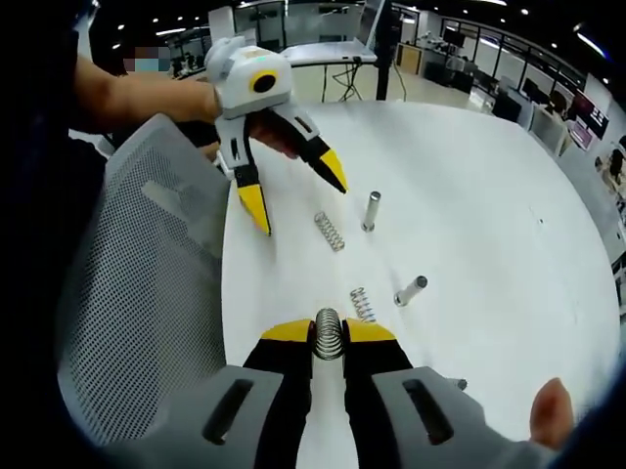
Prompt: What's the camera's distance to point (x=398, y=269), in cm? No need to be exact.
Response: about 22 centimeters

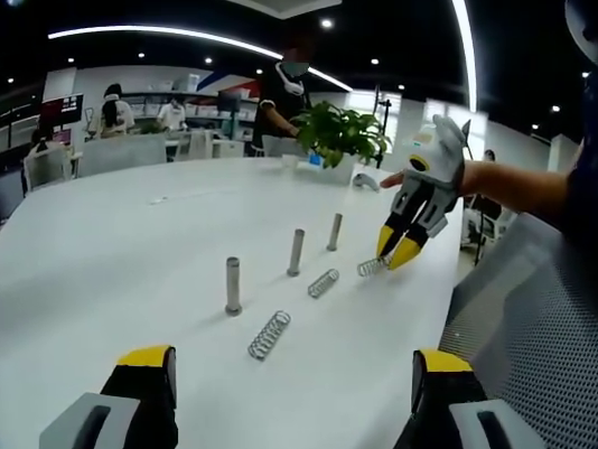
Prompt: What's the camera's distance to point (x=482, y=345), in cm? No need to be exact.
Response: about 18 centimeters

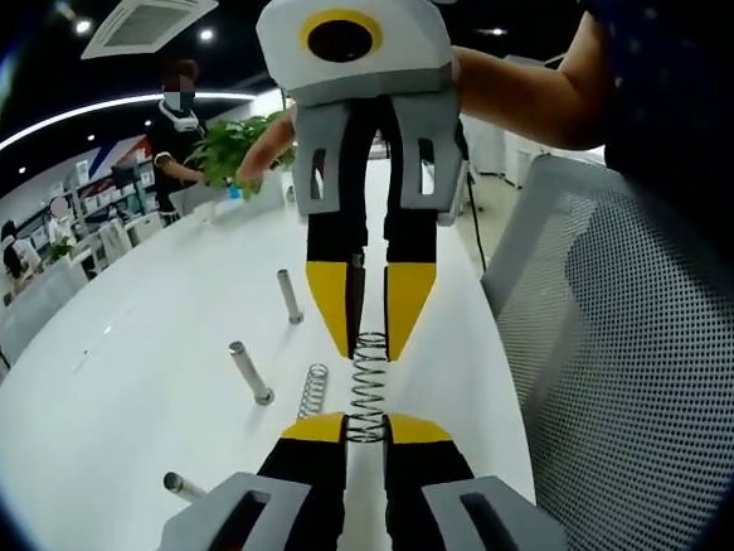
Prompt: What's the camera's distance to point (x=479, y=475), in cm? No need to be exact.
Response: about 11 centimeters

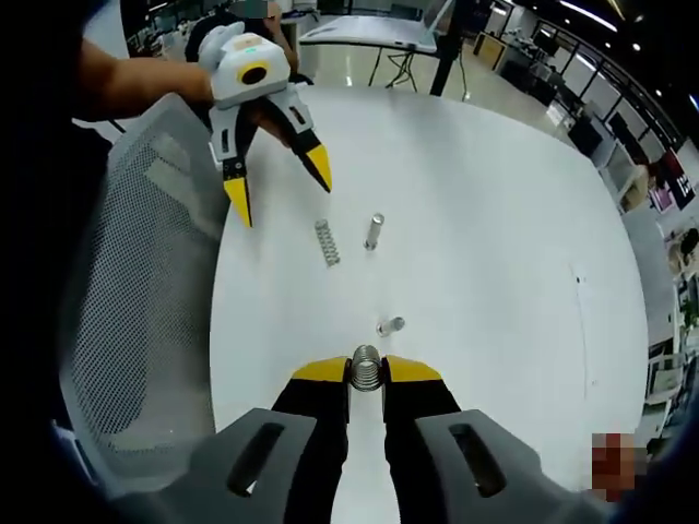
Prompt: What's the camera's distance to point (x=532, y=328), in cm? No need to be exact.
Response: about 25 centimeters

